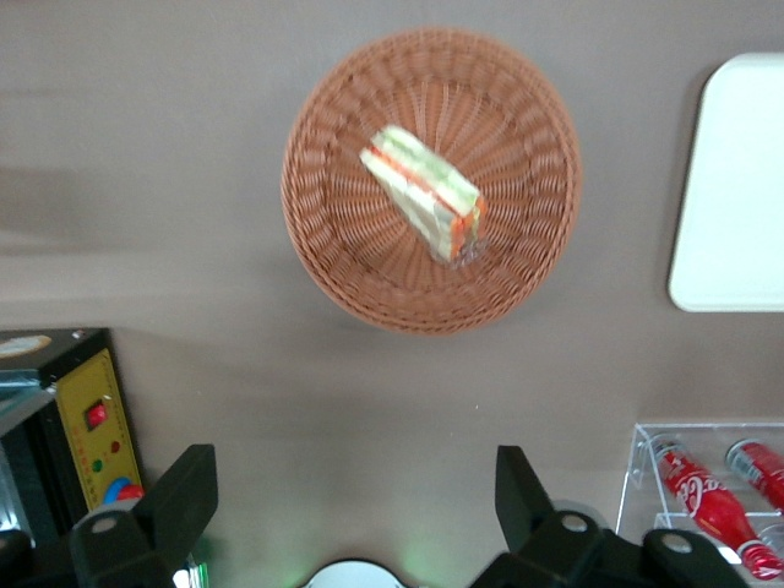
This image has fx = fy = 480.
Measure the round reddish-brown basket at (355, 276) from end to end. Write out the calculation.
True size ≈ 29.1 cm
Edges: (362, 319), (500, 44)
Size in the image = sqrt((500 - 362)^2 + (319 - 44)^2) = 308 px
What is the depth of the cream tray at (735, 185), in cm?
51.9
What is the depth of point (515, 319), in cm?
56.3
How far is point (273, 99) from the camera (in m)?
0.493
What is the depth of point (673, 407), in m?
0.595
